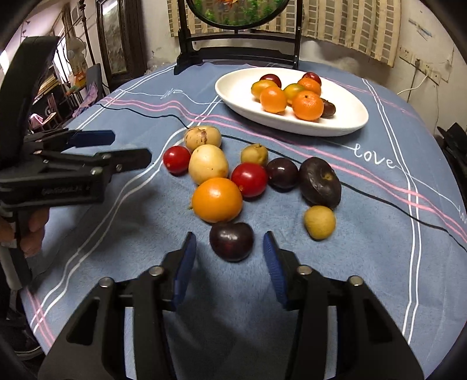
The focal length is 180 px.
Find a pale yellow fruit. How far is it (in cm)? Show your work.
Location: (207, 164)
Endpoints: (188, 168), (226, 158)
Size in the image = √((226 - 188)² + (168 - 158)²) = 39 px
Actual size ≈ 3.4 cm
Distance from the camera = focal length · actual size / size in the image = 180 · 3.4 / 39 = 15.7 cm
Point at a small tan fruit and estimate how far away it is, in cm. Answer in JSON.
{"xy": [320, 222], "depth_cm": 12.0}
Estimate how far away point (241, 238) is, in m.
0.114
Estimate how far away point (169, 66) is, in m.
0.471
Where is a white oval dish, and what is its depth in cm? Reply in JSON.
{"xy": [239, 87], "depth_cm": 29.0}
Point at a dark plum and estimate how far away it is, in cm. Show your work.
Location: (231, 241)
Endpoints: (209, 242), (254, 242)
Size in the image = 254 - 209 = 45 px
Actual size ≈ 3.0 cm
Distance from the camera = focal length · actual size / size in the image = 180 · 3.0 / 45 = 12.0 cm
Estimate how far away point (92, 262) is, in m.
0.119
